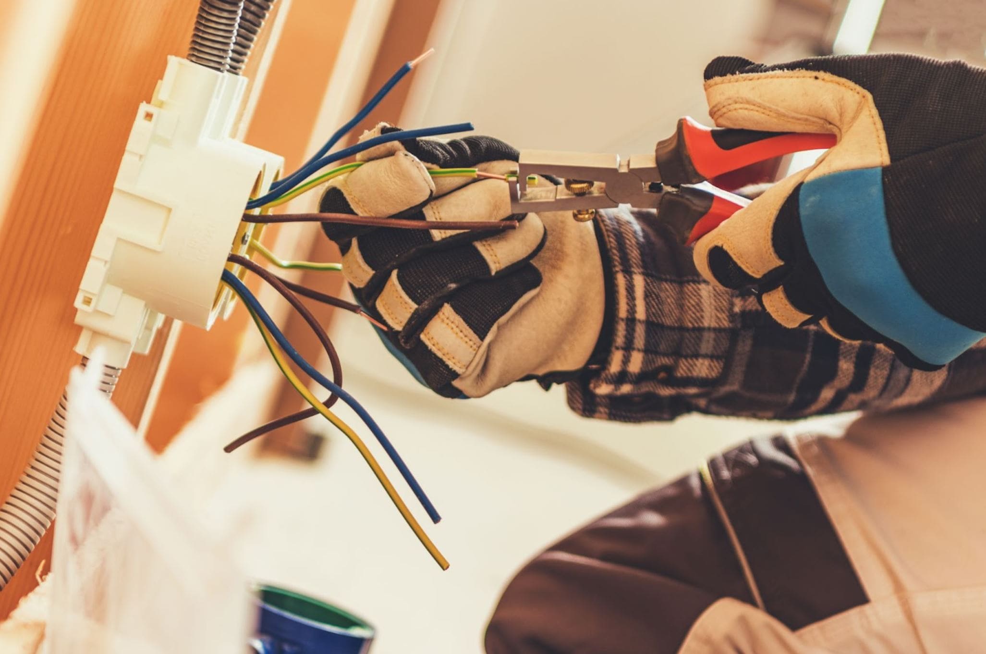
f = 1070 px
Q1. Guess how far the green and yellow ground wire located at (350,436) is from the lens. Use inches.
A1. 15

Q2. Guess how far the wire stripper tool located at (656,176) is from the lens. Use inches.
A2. 16

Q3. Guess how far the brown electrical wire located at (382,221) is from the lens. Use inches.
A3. 15

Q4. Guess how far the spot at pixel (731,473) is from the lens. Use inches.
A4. 21

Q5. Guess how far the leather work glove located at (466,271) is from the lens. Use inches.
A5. 16

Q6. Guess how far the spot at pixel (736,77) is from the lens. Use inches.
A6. 16

